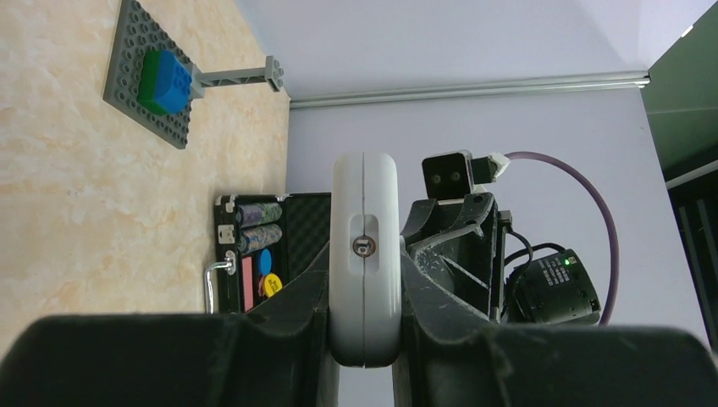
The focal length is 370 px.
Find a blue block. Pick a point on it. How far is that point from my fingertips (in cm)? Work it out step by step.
Where the fingertips would meet: pixel (364, 251), depth ≈ 14.9 cm
Blue block: pixel (170, 97), depth ≈ 40.4 cm
Ahead = object depth − fingertip depth = 40.4 − 14.9 = 25.5 cm
Right of the fingertips ≈ -21.6 cm
Down from the fingertips ≈ -13.7 cm
Distance = √(ahead² + right² + down²) = √(25.5² + (-21.6)² + (-13.7)²) = 36.1 cm
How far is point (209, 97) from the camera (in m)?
0.57
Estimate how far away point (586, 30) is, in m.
0.79
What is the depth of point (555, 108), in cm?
96.0
